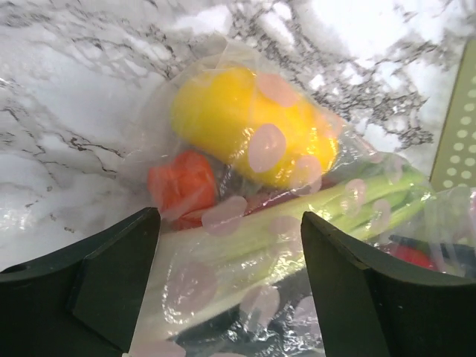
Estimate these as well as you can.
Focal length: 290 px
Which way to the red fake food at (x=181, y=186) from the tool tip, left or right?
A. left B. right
A
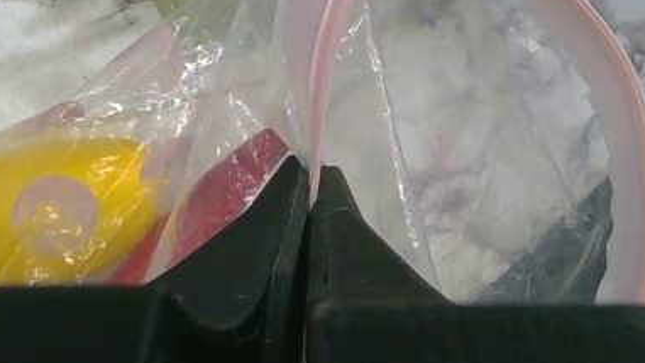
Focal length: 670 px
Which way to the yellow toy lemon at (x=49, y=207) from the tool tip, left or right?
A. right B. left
B
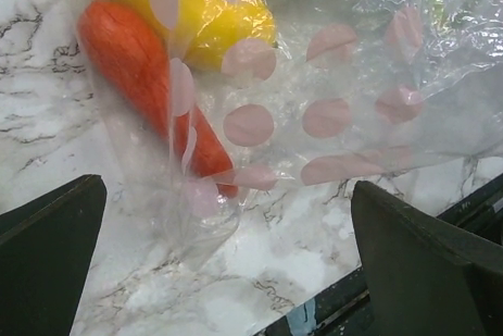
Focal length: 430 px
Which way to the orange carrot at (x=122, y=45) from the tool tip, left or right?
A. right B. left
B
